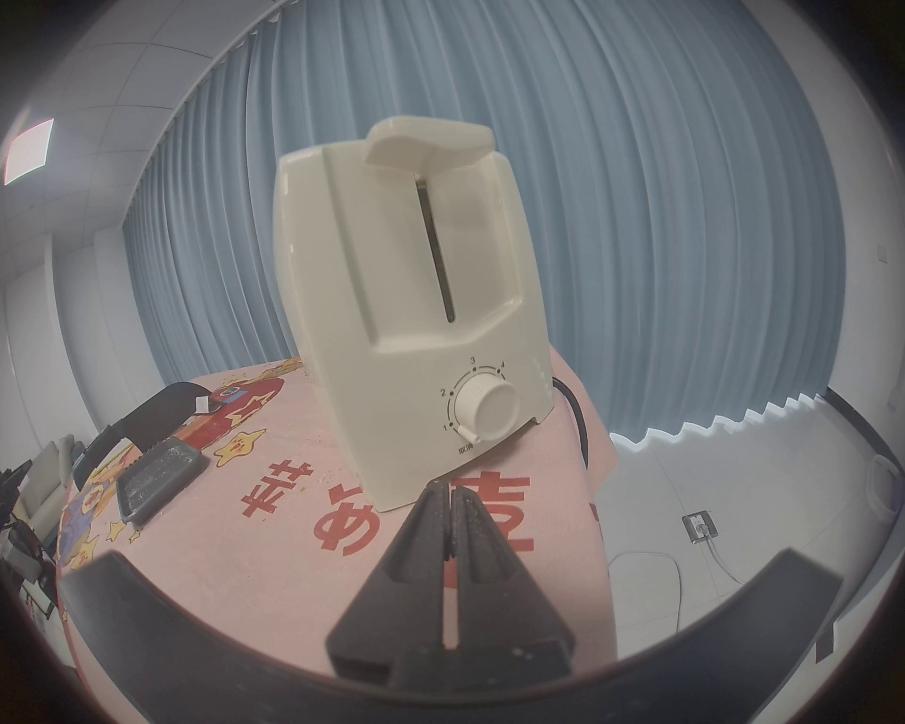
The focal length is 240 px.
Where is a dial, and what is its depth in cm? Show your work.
Location: (482, 405)
Edges: (486, 372), (486, 441)
Size in the image = 441 - 372 = 69 px
Physical size: about 3.0 cm
Distance from the camera = focal length * physical size / size in the image = 240 * 3.0 / 69 = 10.4 cm
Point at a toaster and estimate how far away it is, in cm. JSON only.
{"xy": [405, 301], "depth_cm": 9.2}
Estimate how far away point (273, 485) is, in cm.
13.3
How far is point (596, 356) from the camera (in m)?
0.858
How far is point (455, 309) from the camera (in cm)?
10.4
